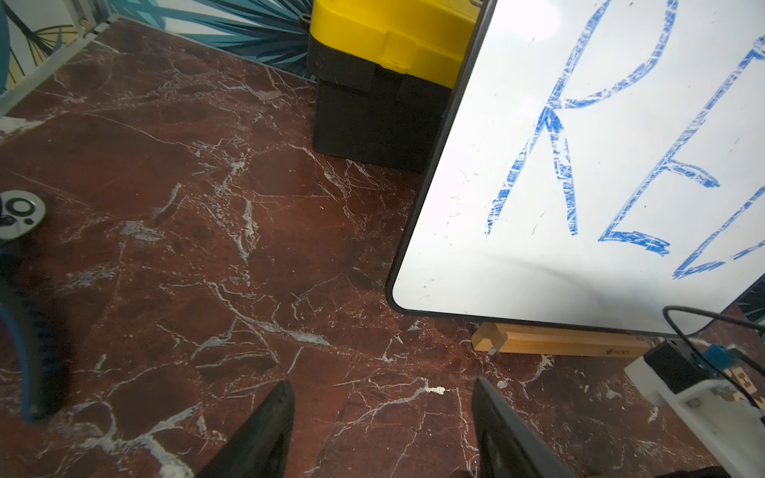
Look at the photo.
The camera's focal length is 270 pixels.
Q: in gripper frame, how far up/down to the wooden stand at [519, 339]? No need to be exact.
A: Down 9 centimetres
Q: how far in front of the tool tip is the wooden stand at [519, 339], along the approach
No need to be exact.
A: 11 centimetres
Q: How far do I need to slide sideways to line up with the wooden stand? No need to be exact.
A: Right 12 centimetres
